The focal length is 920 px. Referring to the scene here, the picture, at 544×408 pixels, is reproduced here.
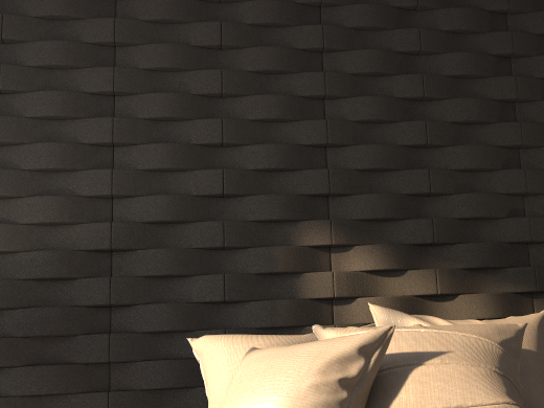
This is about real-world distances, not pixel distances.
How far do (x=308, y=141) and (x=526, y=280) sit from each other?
3.32 feet

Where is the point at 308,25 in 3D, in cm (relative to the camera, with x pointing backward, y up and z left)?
(-368, 71, -15)

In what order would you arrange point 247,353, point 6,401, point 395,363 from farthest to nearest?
point 6,401 > point 247,353 > point 395,363

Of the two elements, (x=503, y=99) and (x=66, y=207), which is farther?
(x=503, y=99)

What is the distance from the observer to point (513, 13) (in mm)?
3809

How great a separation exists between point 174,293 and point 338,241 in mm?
631

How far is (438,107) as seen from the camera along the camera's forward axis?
12.1 feet

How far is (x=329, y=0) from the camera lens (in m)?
3.71

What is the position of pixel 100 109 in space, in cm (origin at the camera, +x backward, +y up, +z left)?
(-357, 36, 63)

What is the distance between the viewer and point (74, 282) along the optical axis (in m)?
3.40

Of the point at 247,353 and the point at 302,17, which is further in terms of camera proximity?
the point at 302,17

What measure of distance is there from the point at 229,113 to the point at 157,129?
0.91 ft

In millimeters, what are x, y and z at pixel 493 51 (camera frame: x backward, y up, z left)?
(-3735, 634, -917)

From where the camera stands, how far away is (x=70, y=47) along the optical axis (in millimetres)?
3573

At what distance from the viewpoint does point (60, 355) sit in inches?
132

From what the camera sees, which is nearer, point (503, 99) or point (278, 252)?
point (278, 252)

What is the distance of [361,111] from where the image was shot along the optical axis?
3.62 metres

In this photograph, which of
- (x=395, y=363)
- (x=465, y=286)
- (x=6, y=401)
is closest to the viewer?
(x=395, y=363)

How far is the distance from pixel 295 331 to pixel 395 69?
1122 mm

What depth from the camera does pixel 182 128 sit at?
3.57m

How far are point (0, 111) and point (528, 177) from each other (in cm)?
203

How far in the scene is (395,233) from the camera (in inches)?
139

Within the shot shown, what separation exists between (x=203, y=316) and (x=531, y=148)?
4.84 ft
